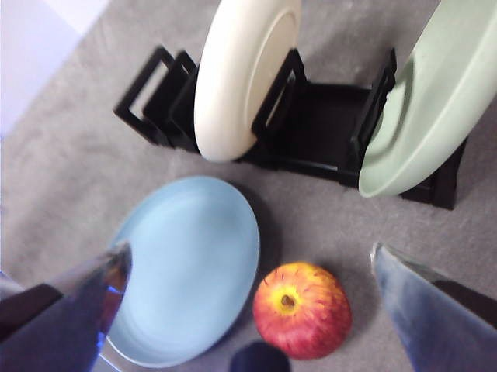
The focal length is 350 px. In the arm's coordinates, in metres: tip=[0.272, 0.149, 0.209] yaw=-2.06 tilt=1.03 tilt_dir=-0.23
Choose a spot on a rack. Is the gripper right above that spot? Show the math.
Rack: pixel (311, 136)
Going straight down, the gripper lands at: (336, 333)
Gap right in the picture ≈ -0.007 m
Gap up in the picture ≈ 0.215 m
Picture right, in the arm's axes = (cos(yaw), sin(yaw)) = (cos(-2.06), sin(-2.06)) = (-0.470, -0.883)
Picture up, in the arm's axes = (-sin(yaw), cos(yaw)) = (0.883, -0.470)
Move = gap right × picture right + gap up × picture up = -0.007 × (-0.470, -0.883) + 0.215 × (0.883, -0.470) = (0.193, -0.095) m
Target = tip + move = (0.272, 0.149) + (0.193, -0.095) = (0.465, 0.054) m
Distance to move = √(0.193² + (-0.095)²) = 0.215 m
Lined up (within 0.02 m)? 0.215 ≥ 0.02, so no
